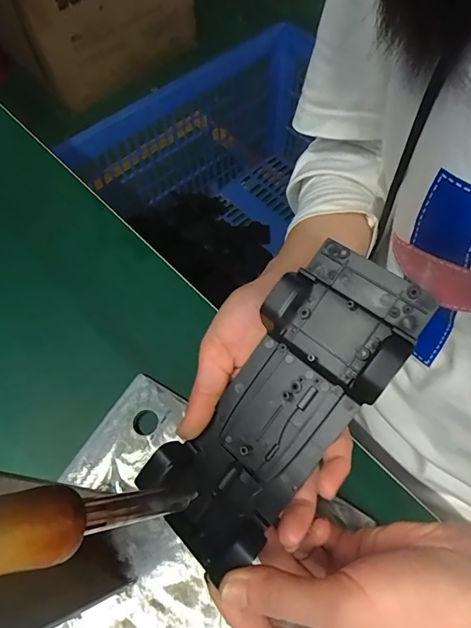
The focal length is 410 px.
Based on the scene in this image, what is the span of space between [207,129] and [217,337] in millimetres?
1067

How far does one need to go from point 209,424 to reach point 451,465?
218mm

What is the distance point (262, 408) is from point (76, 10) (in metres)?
1.777

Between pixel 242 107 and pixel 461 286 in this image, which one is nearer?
pixel 461 286

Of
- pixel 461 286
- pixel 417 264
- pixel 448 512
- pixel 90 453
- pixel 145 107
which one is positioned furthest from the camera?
pixel 145 107

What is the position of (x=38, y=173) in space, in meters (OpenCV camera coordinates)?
(-0.187, -0.133, 0.383)

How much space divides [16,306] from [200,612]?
338 millimetres

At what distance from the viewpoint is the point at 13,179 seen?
0.374 meters

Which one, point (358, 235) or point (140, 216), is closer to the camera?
point (358, 235)

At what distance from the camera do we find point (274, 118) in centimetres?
130.1

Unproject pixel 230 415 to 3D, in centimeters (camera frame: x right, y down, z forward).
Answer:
(-0.3, 6.1, 24.4)

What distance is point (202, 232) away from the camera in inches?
50.10

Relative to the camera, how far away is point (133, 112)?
94.3 cm

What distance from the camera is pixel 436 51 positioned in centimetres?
19.1

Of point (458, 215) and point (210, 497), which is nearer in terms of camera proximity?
point (458, 215)

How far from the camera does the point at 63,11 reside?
1376 mm

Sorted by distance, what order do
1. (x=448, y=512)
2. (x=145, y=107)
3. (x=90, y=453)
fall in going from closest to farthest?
1. (x=90, y=453)
2. (x=448, y=512)
3. (x=145, y=107)

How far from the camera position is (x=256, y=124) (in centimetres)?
128.4

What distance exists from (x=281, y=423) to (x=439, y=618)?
106 millimetres

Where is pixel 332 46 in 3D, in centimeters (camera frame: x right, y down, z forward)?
(6.0, -16.5, 25.0)

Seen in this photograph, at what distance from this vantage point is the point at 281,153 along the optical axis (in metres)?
1.438

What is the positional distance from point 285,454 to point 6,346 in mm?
353

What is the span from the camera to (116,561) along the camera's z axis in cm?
25.6
